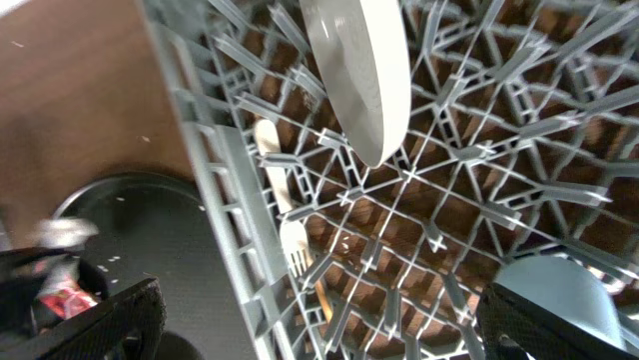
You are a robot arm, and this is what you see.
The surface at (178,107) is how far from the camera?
It's 27.8 cm away.

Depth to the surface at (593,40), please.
Maybe 26.3 cm.

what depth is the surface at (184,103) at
It's about 28.3 cm away.

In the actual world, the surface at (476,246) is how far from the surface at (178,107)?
29.4 cm or so.

